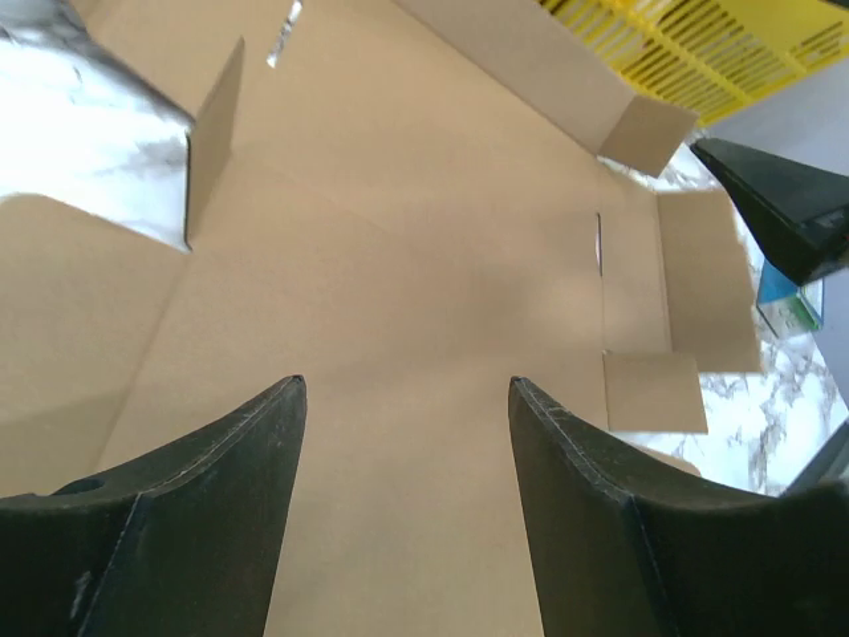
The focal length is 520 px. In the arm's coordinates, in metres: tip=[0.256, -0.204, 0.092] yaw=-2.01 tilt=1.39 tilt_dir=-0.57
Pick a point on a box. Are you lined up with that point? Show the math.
Box: pixel (393, 235)
Spot straight below the gripper: (299, 446)
Error right in the picture ≈ 0.037 m
Error up in the picture ≈ 0.116 m
Picture right, in the arm's axes = (cos(yaw), sin(yaw)) = (cos(-2.01), sin(-2.01)) = (-0.425, -0.905)
Picture up, in the arm's axes = (-sin(yaw), cos(yaw)) = (0.905, -0.425)
Move = error right × picture right + error up × picture up = 0.037 × (-0.425, -0.905) + 0.116 × (0.905, -0.425) = (0.089, -0.083) m
Goal = tip + move = (0.256, -0.204) + (0.089, -0.083) = (0.345, -0.287) m
Length of the move = √(0.089² + (-0.083)²) = 0.122 m
Lined up (within 0.02 m)? 0.122 ≥ 0.02, so no
